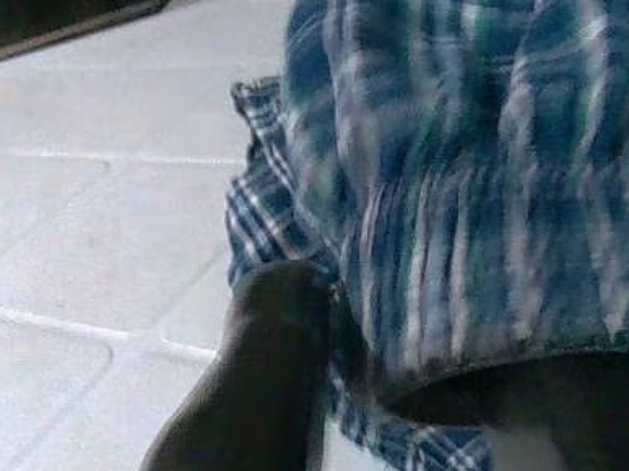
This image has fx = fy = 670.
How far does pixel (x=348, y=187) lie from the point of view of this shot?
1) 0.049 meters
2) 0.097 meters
2)
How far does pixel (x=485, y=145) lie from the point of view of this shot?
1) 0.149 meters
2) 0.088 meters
2)
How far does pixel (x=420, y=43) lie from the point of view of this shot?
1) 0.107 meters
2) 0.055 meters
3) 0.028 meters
1)
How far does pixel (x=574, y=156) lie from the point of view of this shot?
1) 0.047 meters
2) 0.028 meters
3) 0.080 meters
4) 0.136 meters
3)
